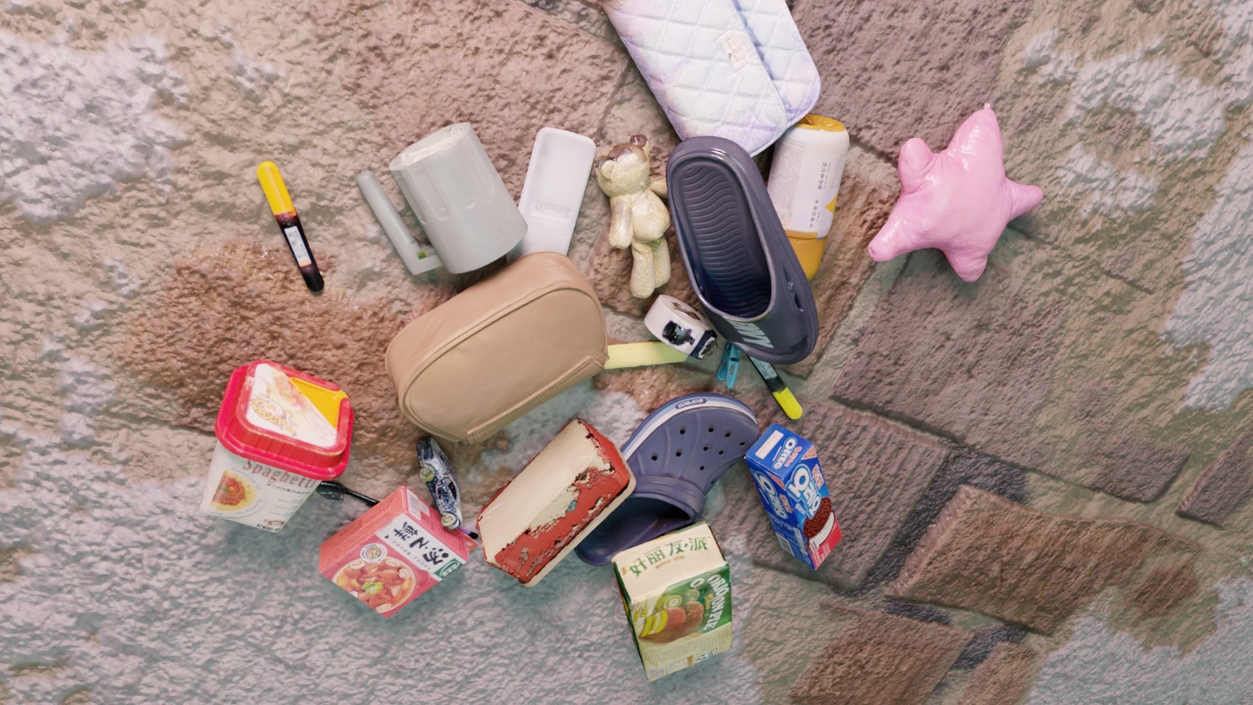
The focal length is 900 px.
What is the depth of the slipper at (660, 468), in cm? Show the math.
Edge pixels: (722, 395), (598, 565)
Actual size parallel to the image plane ~ 22.7 cm
Size in the image = sqrt((722 - 598)**2 + (565 - 395)**2) = 210 px
Distance = focal length * actual size / size in the image = 900 * 22.7 / 210 = 97.3 cm
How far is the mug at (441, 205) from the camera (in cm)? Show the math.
Edge pixels: (410, 144), (480, 268)
Actual size parallel to the image plane ~ 12.4 cm
Size in the image = sqrt((480 - 410)**2 + (268 - 144)**2) = 142 px
Distance = focal length * actual size / size in the image = 900 * 12.4 / 142 = 78.6 cm
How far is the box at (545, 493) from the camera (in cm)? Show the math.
Edge pixels: (490, 565), (614, 445)
Actual size parallel to the image plane ~ 18.1 cm
Size in the image = sqrt((614 - 490)**2 + (565 - 445)**2) = 173 px
Distance = focal length * actual size / size in the image = 900 * 18.1 / 173 = 94.2 cm
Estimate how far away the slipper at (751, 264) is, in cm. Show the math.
Edge pixels: (686, 139), (788, 365)
Actual size parallel to the image plane ~ 23.3 cm
Size in the image = sqrt((788 - 686)**2 + (365 - 139)**2) = 248 px
Distance = focal length * actual size / size in the image = 900 * 23.3 / 248 = 84.6 cm
